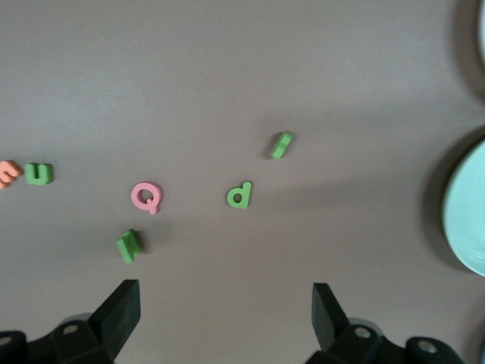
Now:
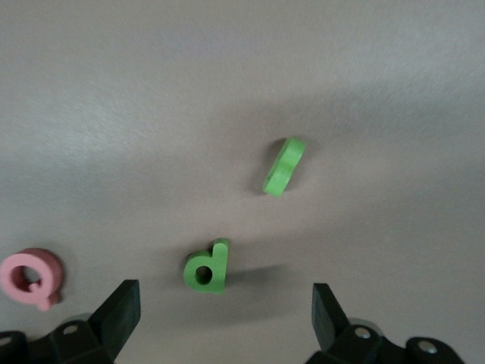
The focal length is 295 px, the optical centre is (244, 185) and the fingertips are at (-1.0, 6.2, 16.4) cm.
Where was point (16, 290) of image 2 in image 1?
[139, 202]
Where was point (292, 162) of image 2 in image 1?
[285, 143]
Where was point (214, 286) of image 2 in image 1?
[242, 204]
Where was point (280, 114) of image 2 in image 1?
[280, 120]
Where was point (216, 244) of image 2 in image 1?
[245, 183]
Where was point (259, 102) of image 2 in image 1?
[269, 112]
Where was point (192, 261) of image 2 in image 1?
[232, 190]
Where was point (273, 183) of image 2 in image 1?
[276, 153]
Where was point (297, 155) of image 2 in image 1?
[288, 140]
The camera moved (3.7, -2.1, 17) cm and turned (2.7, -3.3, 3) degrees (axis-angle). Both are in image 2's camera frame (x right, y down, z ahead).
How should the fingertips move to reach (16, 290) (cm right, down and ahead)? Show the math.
Match in image 1: (139, 202)
Lens distortion: small
Without the rotation = (139, 202) rotated by (-2.7, 3.3, -3) degrees = (159, 221)
Disparity in x = 159 - 16 = 143 px
Pixels from centre = 159 - 244 = -85 px
Depth = (focal length * move right - pixels from centre * move ahead) / disparity = (295 * 3.7 - (-85) * 17) / 143 = (1091.5 - (-1445)) / 143 = 2536.5 / 143 = 17.7 cm
Right of the camera ≈ -13.9 cm
Down from the camera ≈ 6.4 cm
Offset = (right, down, depth) - fingertips = (-13.9, 6.4, 17.7) - (-1.0, 6.2, 16.4) = (-12.9, 0.2, 1.3) cm
Is that point where the fingertips would close? no
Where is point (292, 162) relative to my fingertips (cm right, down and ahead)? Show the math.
Match in image 1: (285, 143)
Lens distortion: small
Without the rotation = (285, 143) rotated by (-2.7, 3.3, -3) degrees = (300, 154)
Disparity in x = 300 - 292 = 8 px, too small to triangulate
Depth ≈ 14.6 cm
Right of the camera = (x - centre x) * depth / focal length = (292 - 244) * 14.6 / 295 = 2.4 cm
Down from the camera = (y - centre y) * depth / focal length = (162 - 185) * 14.6 / 295 = -1.1 cm
Offset = (right, down, depth) - fingertips = (2.4, -1.1, 14.6) - (-1.0, 6.2, 16.4) = (3.4, -7.3, -1.8) cm
Is that point where the fingertips would close? no
